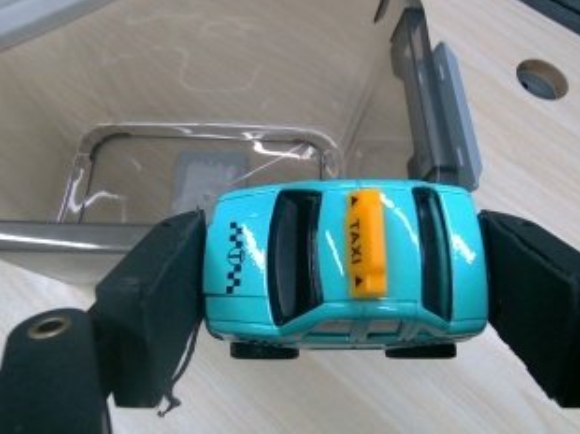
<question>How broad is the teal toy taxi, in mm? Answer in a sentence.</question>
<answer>It measures about 35 millimetres.</answer>
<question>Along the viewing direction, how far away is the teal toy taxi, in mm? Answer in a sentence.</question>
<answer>It's roughly 79 millimetres from the lens.</answer>
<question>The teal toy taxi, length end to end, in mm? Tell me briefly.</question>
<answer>around 58 millimetres</answer>
